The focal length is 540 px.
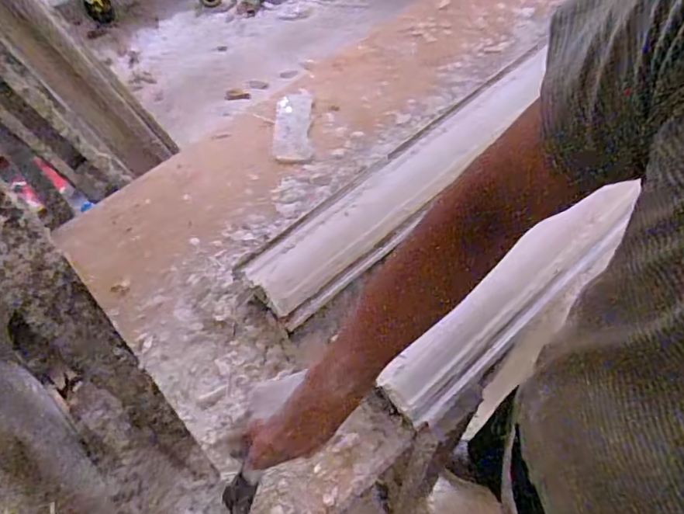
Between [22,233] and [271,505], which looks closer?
[271,505]

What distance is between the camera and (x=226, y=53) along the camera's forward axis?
98.11 inches

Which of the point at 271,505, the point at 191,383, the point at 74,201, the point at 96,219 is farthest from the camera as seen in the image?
the point at 74,201

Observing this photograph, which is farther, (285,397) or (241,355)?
(241,355)

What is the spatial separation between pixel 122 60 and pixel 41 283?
1.88m

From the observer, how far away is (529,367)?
842 mm

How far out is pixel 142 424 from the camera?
4.565ft

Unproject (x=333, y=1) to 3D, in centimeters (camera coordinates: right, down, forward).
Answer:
(-4.0, -124.4, 262.3)

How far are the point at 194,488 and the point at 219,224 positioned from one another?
2.700 feet

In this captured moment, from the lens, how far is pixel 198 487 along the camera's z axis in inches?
52.92

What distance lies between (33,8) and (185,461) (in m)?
1.06

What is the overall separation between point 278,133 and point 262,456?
575mm

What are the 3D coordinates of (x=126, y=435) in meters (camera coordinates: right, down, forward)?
(-0.541, 0.450, 1.355)

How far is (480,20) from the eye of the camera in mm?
1117

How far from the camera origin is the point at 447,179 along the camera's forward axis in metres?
0.80

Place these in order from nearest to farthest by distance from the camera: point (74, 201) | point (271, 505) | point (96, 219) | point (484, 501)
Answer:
1. point (271, 505)
2. point (96, 219)
3. point (74, 201)
4. point (484, 501)

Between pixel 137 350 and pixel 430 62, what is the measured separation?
29.16 inches

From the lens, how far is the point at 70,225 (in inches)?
32.80

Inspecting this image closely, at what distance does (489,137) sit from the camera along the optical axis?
2.712 feet

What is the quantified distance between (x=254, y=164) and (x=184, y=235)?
16.7 cm

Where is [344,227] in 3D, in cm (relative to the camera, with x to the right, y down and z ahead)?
(0.4, -4.1, 75.7)

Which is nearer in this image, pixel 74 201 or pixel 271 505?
pixel 271 505

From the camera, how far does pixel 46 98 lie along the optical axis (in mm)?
829
